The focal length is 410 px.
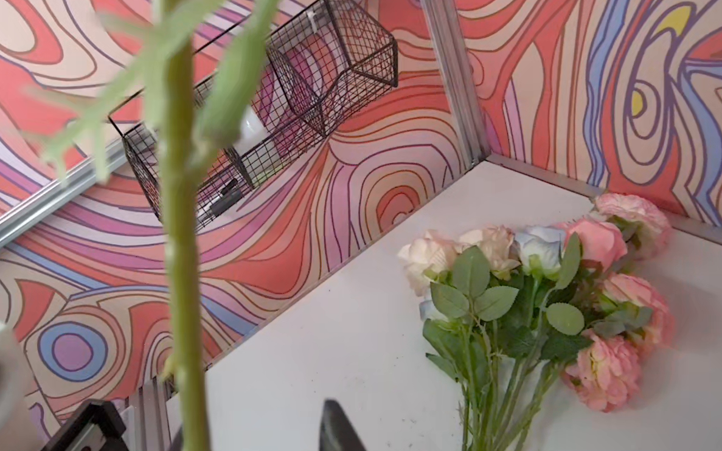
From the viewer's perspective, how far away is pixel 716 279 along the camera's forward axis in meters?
0.560

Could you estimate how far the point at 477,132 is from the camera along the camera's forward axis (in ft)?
2.795

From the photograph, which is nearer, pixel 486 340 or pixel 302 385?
pixel 486 340

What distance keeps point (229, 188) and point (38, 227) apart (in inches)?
11.79

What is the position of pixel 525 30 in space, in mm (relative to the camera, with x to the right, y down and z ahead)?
(231, -270, 656)

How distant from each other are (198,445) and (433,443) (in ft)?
1.587

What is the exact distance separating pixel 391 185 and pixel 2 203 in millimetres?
660

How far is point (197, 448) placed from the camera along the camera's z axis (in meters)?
0.076

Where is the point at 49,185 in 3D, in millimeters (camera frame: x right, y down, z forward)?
(-445, -52, 499)

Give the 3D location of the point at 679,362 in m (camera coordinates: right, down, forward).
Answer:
(0.300, 0.122, 0.508)

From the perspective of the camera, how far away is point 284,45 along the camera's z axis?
23.04 inches

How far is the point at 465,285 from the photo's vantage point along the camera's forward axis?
1.865ft

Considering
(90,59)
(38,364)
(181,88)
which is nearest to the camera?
(181,88)

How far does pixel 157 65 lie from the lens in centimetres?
5.8

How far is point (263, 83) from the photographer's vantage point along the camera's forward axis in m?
0.597

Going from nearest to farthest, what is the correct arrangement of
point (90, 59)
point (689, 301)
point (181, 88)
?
point (181, 88)
point (90, 59)
point (689, 301)

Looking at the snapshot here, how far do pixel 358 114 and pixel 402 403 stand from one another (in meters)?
0.431

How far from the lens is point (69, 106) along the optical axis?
468mm

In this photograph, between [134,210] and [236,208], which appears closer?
[134,210]

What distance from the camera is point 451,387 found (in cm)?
55.1

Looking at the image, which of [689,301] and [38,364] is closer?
[689,301]

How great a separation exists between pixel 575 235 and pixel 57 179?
2.142 feet

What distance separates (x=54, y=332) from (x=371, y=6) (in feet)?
2.374
